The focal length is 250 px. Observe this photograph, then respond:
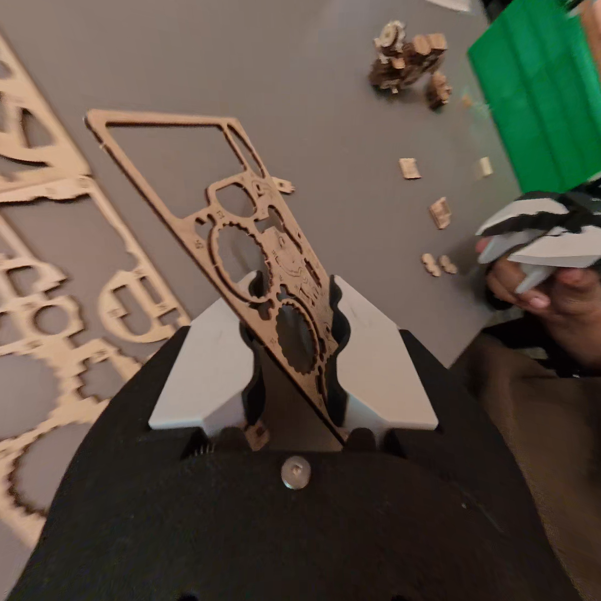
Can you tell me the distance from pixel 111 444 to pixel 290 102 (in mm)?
242

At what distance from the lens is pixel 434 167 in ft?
1.00

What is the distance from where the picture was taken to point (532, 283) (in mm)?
215

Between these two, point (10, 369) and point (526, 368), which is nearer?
point (10, 369)

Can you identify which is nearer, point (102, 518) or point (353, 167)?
point (102, 518)

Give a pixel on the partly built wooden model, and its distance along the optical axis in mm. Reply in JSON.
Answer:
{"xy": [406, 61], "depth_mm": 248}

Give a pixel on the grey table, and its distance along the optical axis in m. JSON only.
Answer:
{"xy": [325, 130], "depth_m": 0.217}

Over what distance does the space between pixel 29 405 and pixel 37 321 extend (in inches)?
1.33

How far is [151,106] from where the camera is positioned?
0.476ft

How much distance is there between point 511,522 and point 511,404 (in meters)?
0.26

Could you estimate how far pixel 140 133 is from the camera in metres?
0.14

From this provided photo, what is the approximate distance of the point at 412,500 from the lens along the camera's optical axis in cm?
4.6

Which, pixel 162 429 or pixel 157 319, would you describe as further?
pixel 157 319

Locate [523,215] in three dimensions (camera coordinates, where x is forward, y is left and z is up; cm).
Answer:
(19.7, -17.5, 6.6)

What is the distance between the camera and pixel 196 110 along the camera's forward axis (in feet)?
0.52

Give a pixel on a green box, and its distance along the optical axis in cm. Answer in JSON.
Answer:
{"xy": [536, 97], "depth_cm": 38.7}

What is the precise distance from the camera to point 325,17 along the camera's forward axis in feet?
0.80

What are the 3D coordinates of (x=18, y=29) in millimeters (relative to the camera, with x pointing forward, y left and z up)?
(119, 133, 128)

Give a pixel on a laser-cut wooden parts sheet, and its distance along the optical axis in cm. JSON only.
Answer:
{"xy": [292, 257], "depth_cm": 12.6}

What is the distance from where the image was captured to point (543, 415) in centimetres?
24.9

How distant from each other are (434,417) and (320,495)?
1.41 inches
